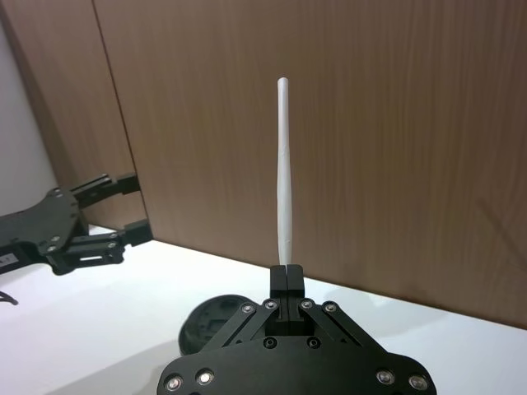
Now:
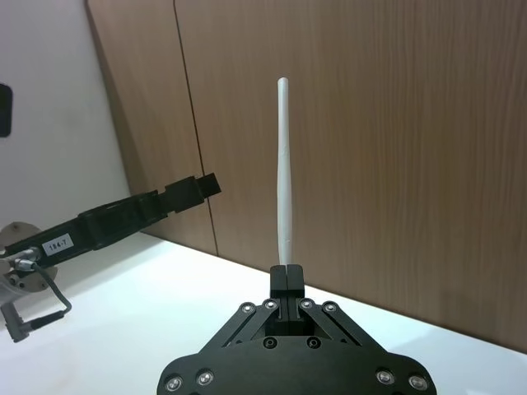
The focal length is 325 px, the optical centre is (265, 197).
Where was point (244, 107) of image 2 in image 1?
[167, 83]
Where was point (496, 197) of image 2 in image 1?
[401, 166]
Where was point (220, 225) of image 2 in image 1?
[153, 207]
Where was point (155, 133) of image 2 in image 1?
[77, 113]
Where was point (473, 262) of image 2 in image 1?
[386, 228]
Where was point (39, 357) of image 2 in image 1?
out of view
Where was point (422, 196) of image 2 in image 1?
[340, 168]
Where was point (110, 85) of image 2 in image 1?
[21, 59]
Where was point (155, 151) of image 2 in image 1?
[79, 133]
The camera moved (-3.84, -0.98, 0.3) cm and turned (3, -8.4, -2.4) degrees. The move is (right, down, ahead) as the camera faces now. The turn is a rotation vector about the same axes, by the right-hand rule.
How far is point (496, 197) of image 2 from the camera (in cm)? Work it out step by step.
In image 1: (401, 166)
Lens distortion: small
With the camera's turn undone = (401, 166) rotated by (-3, 8.4, 2.4) degrees = (461, 189)
Shift in x = 461 − 496 = -35 px
Pixels from centre = 461 − 265 = 196 px
Depth = (focal length × move right − pixels from centre × move ahead) ÷ shift = (325 × (-3.84) − 196 × 0.3) ÷ (-35) = (-1248 − 58.8) ÷ (-35) = -1306.8 ÷ (-35) = 37.3 cm
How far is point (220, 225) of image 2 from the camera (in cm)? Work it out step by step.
In image 1: (153, 207)
Lens distortion: small
With the camera's turn undone = (153, 207) rotated by (-3, 8.4, 2.4) degrees = (203, 220)
Shift in x = 203 − 220 = -17 px
Pixels from centre = 203 − 265 = -62 px
Depth = (focal length × move right − pixels from centre × move ahead) ÷ shift = (325 × (-3.84) − (-62) × 0.3) ÷ (-17) = (-1248 − (-18.6)) ÷ (-17) = -1229.4 ÷ (-17) = 72.3 cm
